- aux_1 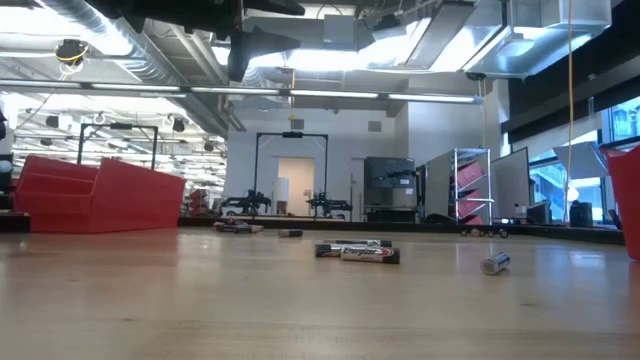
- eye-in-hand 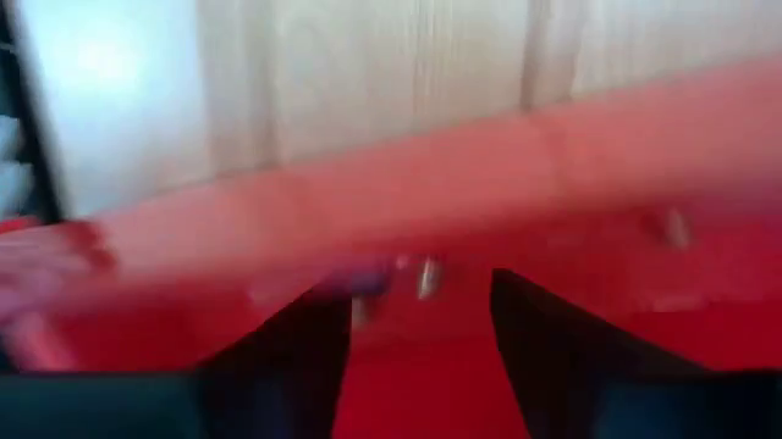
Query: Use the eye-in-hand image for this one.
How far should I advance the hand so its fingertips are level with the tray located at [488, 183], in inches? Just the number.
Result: 1.3
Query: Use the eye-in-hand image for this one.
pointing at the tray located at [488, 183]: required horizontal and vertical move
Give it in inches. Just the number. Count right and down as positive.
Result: [0.9, -0.8]
